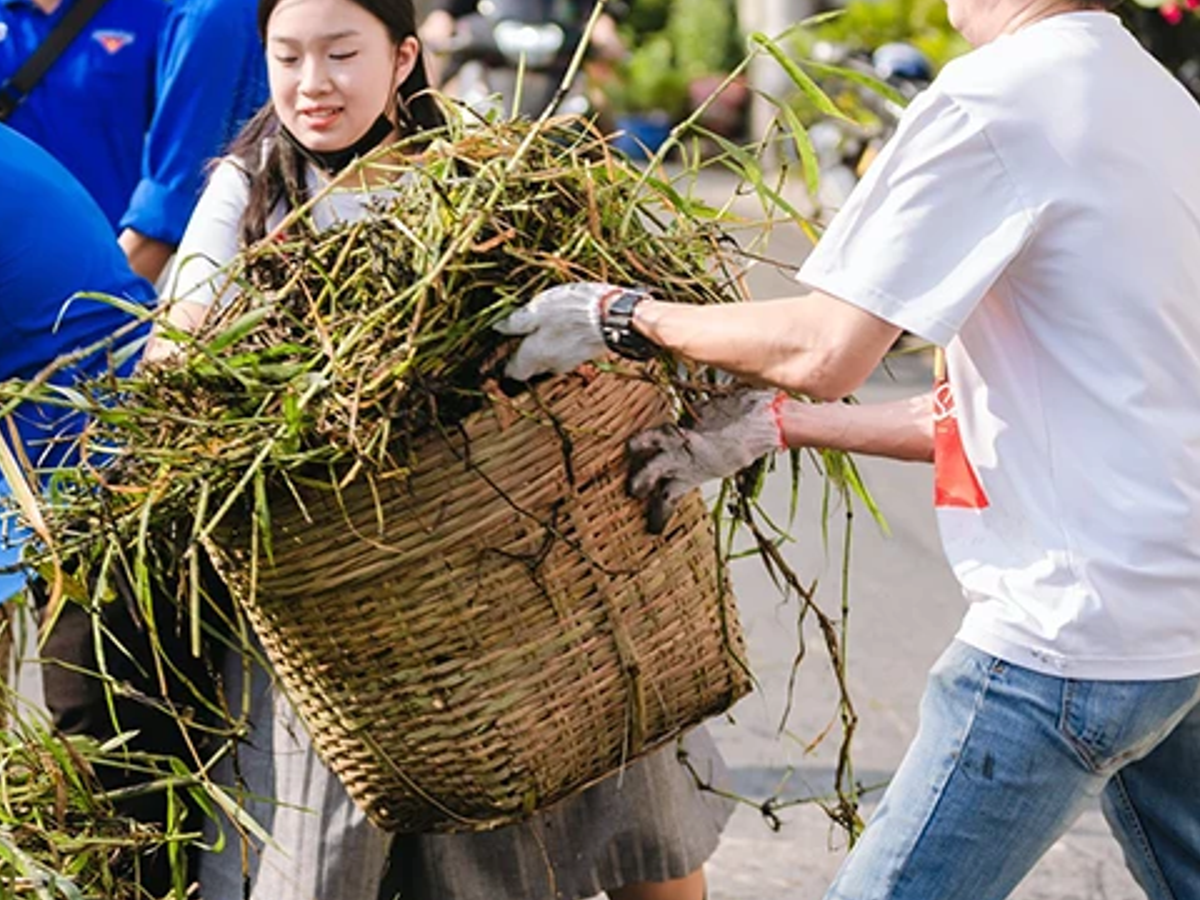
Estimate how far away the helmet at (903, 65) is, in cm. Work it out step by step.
Opposite edges: (873, 65), (932, 65)
Real size ~ 24.4 cm
Size in pixels = 932 - 873 = 59 px
Focal length ~ 2410 px
Depth = focal length * real size / size in pixels = 2410 * 24.4 / 59 = 996.7 cm
